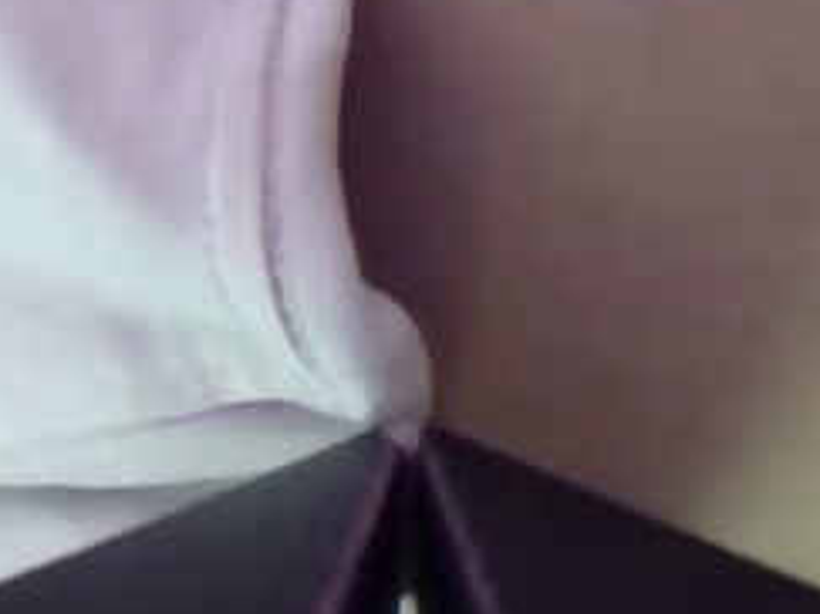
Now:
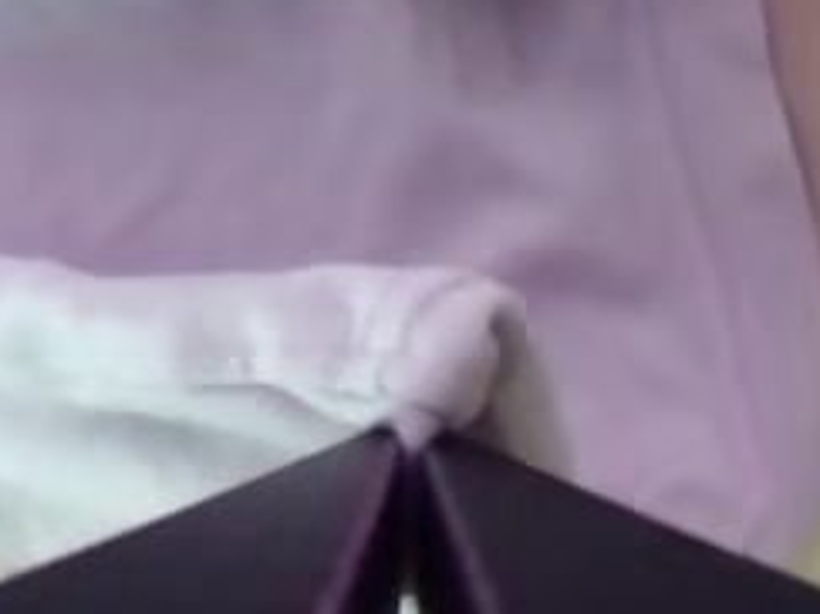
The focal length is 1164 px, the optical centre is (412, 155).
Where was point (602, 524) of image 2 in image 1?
on the gripper
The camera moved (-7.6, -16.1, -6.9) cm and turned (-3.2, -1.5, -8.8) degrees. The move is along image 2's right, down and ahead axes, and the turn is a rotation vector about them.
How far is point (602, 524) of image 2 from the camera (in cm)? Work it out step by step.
Same point in image 1: it moves with the camera, so can't triangulate
Estimated depth ≈ 7.3 cm
